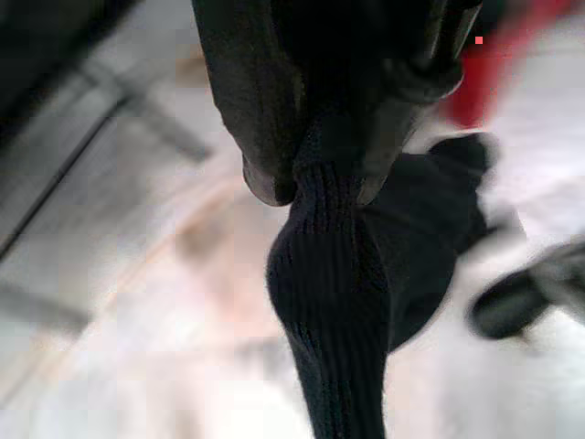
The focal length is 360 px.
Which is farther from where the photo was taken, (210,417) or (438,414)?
(210,417)

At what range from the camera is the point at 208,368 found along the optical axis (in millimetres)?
624

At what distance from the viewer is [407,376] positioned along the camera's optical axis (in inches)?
21.18

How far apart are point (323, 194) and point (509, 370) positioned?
577 mm

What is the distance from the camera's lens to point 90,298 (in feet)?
2.46

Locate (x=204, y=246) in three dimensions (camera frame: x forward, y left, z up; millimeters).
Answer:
(703, 167, -40)

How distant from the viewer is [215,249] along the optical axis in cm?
69.3

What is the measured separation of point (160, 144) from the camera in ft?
2.66

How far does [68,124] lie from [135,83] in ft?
0.64

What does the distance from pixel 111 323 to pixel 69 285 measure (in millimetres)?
145

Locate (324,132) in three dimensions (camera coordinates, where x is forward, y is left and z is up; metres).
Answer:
(0.061, -0.005, 0.015)

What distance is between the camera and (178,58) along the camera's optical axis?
2.822ft

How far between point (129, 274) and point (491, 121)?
0.73 metres

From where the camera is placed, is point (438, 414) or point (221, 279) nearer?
point (438, 414)

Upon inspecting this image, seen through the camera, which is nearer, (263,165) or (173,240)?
(263,165)

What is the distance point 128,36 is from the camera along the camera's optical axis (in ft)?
3.06

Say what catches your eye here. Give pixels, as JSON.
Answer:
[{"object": "dark garment", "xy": [333, 302]}]

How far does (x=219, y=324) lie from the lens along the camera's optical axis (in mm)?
641
